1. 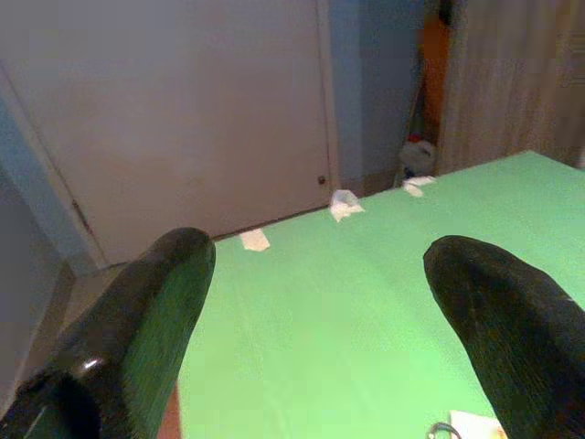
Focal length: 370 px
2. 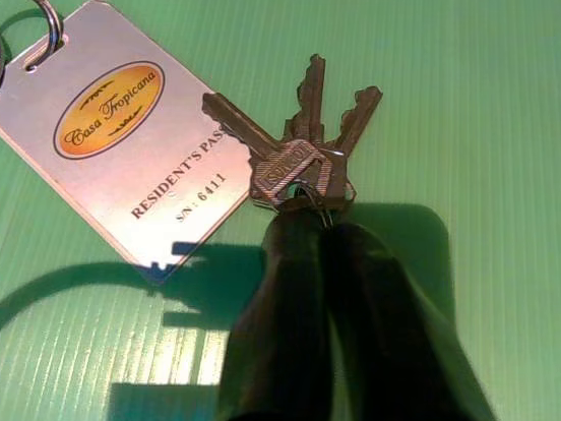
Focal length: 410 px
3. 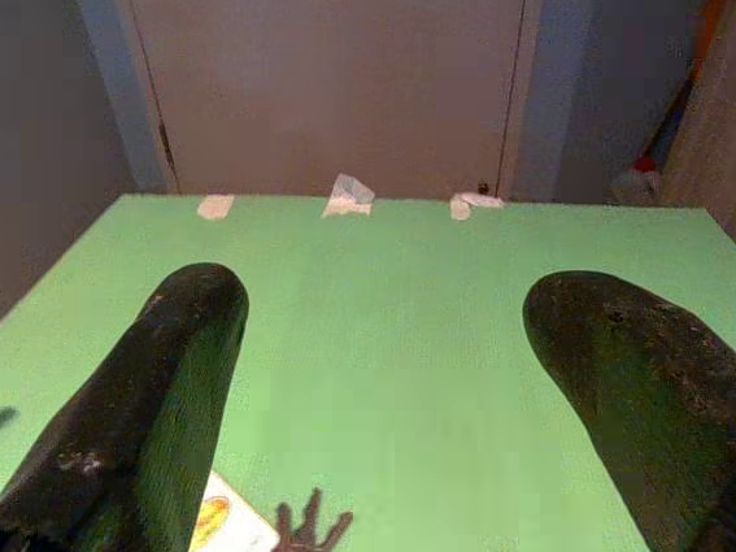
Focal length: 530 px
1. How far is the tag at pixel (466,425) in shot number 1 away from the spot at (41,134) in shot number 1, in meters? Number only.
1.130
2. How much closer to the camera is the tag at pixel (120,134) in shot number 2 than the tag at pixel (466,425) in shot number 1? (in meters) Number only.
0.171
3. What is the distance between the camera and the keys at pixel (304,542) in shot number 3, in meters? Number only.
0.271
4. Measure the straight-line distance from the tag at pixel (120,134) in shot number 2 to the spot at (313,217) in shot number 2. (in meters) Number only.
0.059
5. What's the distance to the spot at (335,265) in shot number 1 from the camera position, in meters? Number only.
0.455
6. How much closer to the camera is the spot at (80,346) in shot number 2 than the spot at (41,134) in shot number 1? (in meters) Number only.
0.874
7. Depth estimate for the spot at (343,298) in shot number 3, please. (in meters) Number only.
0.423
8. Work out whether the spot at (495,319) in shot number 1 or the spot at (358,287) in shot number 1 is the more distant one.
spot at (358,287) in shot number 1
